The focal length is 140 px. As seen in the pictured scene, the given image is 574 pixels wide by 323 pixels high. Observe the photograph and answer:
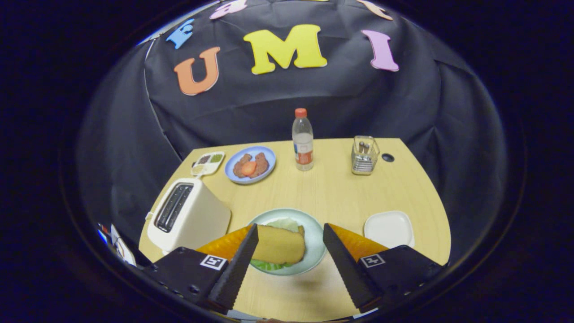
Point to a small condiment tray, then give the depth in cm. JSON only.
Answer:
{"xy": [208, 162], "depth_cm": 56.5}

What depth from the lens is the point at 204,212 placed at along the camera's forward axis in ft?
0.855

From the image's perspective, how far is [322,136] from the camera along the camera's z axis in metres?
0.770

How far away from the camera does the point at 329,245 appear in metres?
0.115

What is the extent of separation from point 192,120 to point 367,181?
0.954 meters

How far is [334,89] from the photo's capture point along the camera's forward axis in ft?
1.903

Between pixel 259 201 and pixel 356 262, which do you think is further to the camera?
pixel 259 201

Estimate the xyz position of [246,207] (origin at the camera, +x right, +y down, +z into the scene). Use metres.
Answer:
(-0.133, 0.146, 0.399)

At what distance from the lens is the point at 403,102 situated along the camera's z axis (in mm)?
550

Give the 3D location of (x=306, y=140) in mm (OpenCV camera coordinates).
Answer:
(44, -81, 414)

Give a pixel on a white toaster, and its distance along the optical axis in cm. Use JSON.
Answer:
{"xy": [188, 215], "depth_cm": 21.2}

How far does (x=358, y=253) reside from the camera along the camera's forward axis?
0.245ft

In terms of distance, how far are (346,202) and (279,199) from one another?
19.6 cm

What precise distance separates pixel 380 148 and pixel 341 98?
0.334 m

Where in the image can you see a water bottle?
(303, 141)

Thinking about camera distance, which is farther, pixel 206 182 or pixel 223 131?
pixel 223 131

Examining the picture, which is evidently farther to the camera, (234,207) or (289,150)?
(289,150)

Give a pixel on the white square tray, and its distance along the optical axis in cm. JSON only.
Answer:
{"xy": [389, 229], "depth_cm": 27.1}

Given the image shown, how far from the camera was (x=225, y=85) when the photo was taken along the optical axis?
56.8 cm

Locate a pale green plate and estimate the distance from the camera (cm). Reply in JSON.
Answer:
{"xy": [314, 233], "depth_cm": 30.3}

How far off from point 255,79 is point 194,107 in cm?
40.0

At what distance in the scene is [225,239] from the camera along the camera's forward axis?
9.8cm

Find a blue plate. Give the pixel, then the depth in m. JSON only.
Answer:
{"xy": [250, 164], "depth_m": 0.516}
